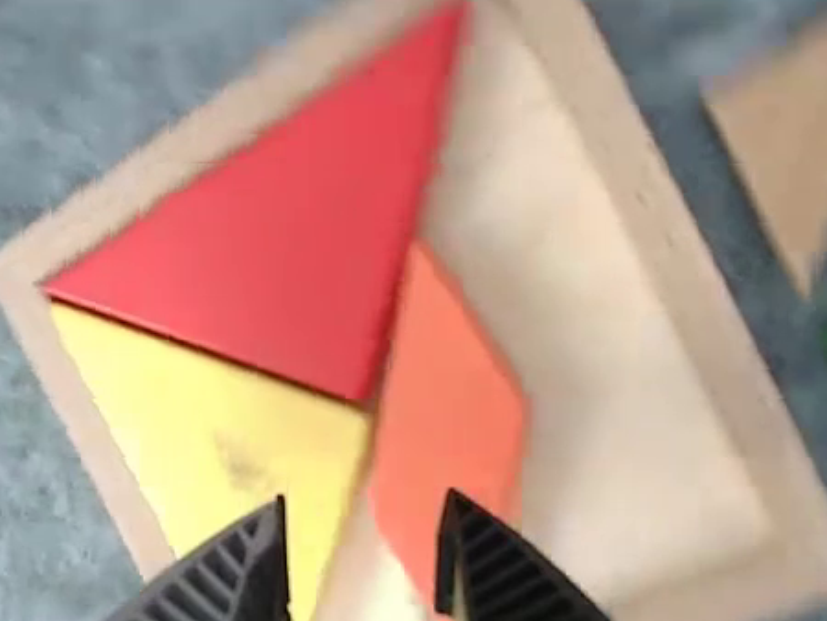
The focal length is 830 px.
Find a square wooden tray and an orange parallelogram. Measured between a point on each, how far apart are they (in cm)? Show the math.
Square wooden tray: at (704, 337), depth: about 13.8 cm
Orange parallelogram: at (451, 417), depth: about 14.9 cm
Difference across the image: about 4.3 cm
Depth difference = 14.9 - 13.8 = 1.1 cm
Straight-line distance = sqrt(difference across the image^2 + depth difference^2) = sqrt(4.3^2 + 1.1^2) = 4.4 cm
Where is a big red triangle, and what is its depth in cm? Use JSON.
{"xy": [282, 261], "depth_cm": 15.1}
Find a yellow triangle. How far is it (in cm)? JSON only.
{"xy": [217, 449], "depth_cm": 16.0}
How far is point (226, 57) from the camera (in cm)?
15.8
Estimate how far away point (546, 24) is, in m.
0.136
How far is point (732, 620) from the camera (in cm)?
14.5
